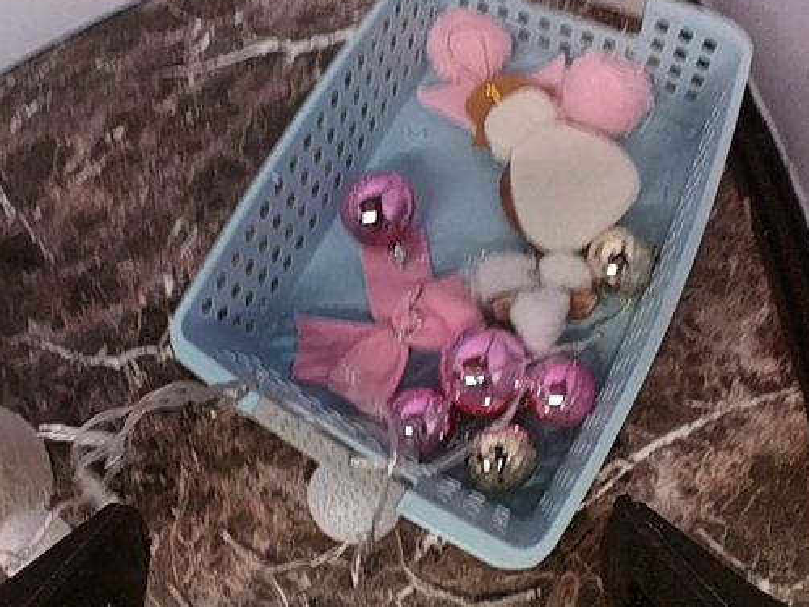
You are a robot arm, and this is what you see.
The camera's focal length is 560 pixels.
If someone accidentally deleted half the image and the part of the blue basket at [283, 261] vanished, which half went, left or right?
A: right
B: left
B
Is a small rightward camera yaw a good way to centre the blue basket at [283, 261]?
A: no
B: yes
A
